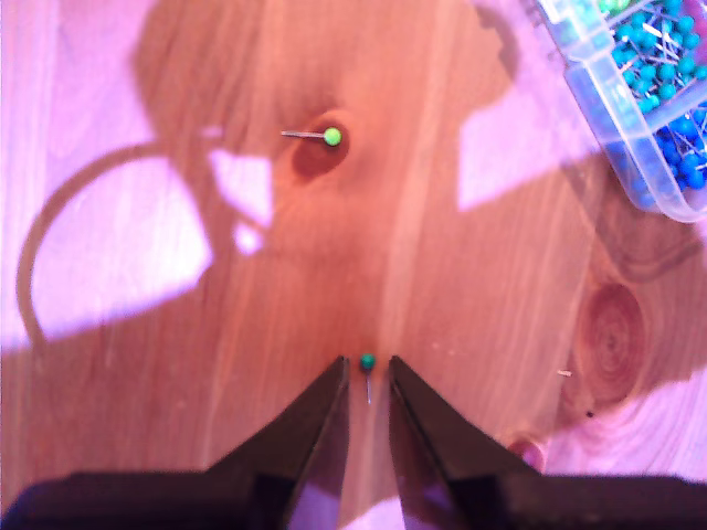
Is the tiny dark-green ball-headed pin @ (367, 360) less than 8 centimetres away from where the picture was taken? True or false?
False.
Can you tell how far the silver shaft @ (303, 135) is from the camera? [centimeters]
12.3
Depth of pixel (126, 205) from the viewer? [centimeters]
12.3
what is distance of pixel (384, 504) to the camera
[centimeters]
14.0
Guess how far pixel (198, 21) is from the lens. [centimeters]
11.8
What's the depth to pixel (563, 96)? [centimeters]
12.8
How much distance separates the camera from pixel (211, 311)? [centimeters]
12.9
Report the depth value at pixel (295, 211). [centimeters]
12.7
